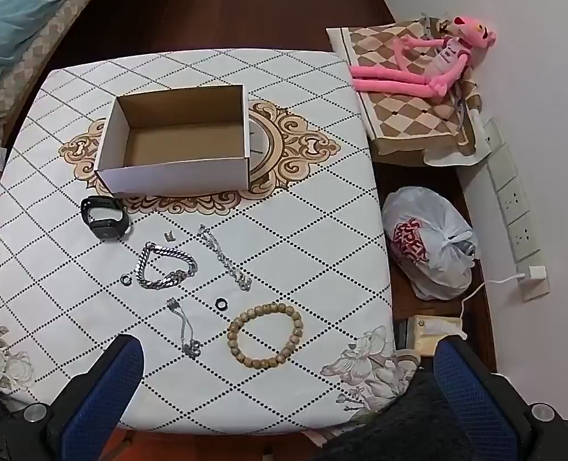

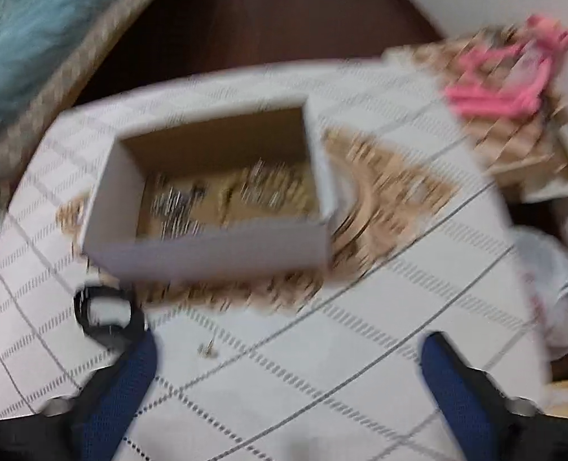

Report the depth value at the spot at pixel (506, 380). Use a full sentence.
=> Along the camera's viewing axis, the spot at pixel (506, 380) is 20.0 centimeters out.
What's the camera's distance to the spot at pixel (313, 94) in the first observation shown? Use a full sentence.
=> Along the camera's viewing axis, the spot at pixel (313, 94) in the first observation shown is 51.3 centimeters out.
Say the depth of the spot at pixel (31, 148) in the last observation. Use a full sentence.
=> Relative to the camera, the spot at pixel (31, 148) in the last observation sits at a depth of 52.3 centimeters.
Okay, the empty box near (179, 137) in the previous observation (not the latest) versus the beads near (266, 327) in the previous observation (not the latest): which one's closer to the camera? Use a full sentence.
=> Of the empty box near (179, 137) in the previous observation (not the latest) and the beads near (266, 327) in the previous observation (not the latest), the camera is closer to the beads.
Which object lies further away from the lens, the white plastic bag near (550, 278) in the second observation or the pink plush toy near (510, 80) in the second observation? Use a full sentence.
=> Comparing the pink plush toy near (510, 80) in the second observation and the white plastic bag near (550, 278) in the second observation, the more distant object is the pink plush toy.
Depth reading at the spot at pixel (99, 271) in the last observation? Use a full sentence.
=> Looking through the camera, the spot at pixel (99, 271) in the last observation is about 29.2 centimeters away.
